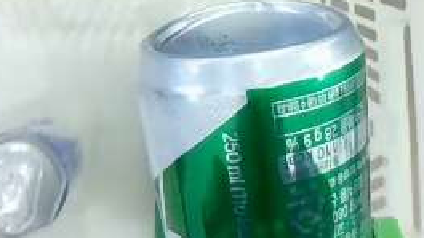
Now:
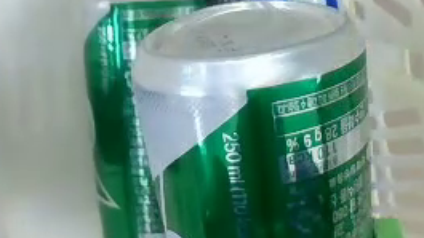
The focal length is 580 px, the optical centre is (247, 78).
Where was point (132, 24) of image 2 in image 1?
hidden
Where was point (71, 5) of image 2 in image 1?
hidden
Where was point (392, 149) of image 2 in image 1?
hidden
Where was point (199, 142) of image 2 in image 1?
moved
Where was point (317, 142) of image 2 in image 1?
moved
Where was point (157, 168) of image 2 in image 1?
on the gripper
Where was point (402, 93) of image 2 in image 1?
hidden
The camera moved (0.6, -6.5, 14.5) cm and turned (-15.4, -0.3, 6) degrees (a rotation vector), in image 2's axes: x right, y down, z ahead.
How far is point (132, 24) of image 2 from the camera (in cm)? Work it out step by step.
In image 1: hidden, so can't triangulate
Estimated depth ≈ 20.8 cm
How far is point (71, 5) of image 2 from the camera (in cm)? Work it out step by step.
In image 1: hidden, so can't triangulate
Estimated depth ≈ 24.0 cm
